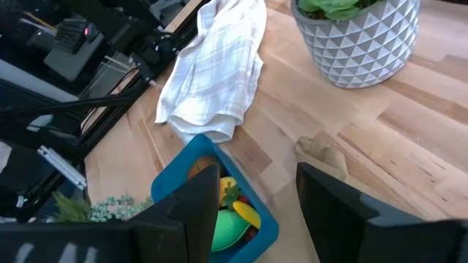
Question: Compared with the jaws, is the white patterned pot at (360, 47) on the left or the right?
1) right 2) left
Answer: 1)

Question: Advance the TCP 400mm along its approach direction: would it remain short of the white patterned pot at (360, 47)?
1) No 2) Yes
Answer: 1)

